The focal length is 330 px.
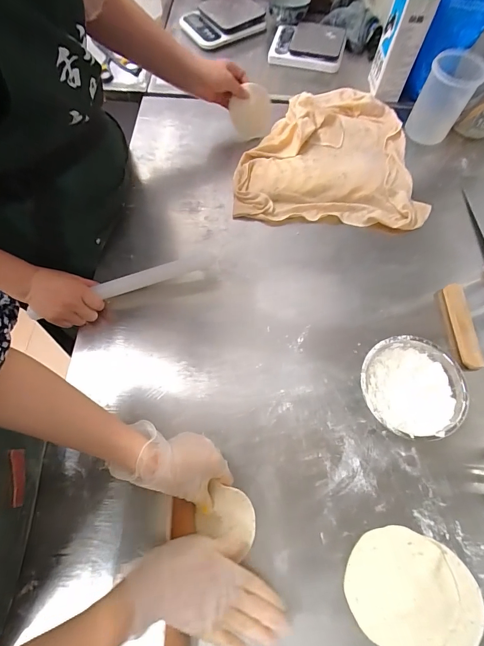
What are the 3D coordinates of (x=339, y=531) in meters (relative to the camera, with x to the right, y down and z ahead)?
(0.133, 0.285, 0.453)

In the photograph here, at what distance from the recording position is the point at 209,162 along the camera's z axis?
0.720m

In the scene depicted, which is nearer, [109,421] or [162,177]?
[109,421]

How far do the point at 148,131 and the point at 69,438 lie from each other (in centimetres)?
68.9

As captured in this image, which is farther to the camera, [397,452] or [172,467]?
[397,452]

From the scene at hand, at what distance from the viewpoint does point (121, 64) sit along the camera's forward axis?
2.668 feet

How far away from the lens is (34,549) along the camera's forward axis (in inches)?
17.47

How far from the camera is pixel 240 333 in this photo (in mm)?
562

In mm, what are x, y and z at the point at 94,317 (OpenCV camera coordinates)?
(-249, -9, 558)

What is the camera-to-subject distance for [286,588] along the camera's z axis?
0.422 m

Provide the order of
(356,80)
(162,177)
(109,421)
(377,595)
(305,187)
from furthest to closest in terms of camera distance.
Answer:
(356,80) > (162,177) > (305,187) > (377,595) > (109,421)

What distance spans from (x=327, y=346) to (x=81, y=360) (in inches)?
16.12

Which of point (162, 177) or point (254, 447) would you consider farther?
point (162, 177)

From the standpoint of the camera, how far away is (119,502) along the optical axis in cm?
47.2

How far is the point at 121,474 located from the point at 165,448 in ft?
0.180

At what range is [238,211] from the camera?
652 millimetres

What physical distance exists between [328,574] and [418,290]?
1.527 ft

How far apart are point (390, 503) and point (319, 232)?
0.467 m

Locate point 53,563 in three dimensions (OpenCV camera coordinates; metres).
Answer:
(-0.250, 0.320, 0.439)

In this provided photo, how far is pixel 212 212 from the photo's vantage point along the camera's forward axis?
0.657 m

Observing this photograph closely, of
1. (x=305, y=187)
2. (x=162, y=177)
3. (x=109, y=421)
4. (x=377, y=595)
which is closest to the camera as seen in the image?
(x=109, y=421)

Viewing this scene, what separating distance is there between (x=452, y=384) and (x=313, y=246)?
1.059 feet

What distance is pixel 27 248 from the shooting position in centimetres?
57.4
